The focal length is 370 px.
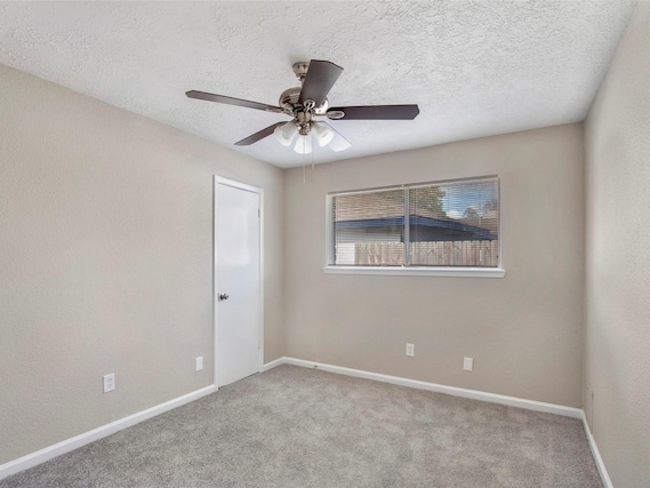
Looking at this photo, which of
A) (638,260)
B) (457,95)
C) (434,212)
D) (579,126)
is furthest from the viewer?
(434,212)

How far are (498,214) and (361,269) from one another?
1.42 meters

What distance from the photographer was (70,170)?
2.39 metres

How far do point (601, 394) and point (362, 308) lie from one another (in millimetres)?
2114

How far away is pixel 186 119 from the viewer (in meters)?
2.91

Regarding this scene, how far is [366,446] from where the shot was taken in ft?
8.13

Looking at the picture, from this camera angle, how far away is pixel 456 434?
2660mm

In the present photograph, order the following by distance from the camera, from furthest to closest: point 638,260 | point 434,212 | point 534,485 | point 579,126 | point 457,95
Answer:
1. point 434,212
2. point 579,126
3. point 457,95
4. point 534,485
5. point 638,260

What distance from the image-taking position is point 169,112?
109 inches

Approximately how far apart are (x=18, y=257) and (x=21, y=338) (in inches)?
19.1

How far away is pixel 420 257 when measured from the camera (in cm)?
373

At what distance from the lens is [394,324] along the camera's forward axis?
375cm

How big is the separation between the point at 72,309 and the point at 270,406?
5.62ft

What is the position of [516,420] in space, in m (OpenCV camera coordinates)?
(1.50, 1.37, 2.91)

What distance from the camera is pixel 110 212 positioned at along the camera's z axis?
2627 millimetres

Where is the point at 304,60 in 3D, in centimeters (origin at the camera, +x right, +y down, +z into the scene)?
(-12, -102, 203)

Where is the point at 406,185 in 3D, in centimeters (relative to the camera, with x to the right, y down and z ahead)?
(83, -60, 377)

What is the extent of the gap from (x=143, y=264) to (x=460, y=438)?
2704 millimetres

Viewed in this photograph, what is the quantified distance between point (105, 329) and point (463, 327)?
297 cm

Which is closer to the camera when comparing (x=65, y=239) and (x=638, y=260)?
(x=638, y=260)

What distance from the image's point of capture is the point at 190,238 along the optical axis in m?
3.27

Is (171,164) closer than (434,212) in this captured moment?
Yes

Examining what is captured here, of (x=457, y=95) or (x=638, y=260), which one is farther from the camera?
(x=457, y=95)
